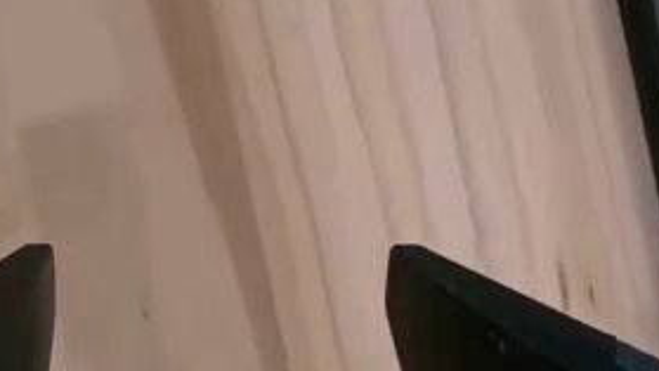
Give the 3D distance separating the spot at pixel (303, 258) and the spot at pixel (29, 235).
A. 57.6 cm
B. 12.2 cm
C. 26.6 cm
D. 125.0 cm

B

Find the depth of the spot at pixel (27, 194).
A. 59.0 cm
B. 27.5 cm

B

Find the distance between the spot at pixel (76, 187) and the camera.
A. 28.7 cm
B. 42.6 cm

A

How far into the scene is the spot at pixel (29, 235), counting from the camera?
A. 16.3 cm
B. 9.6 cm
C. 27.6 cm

C

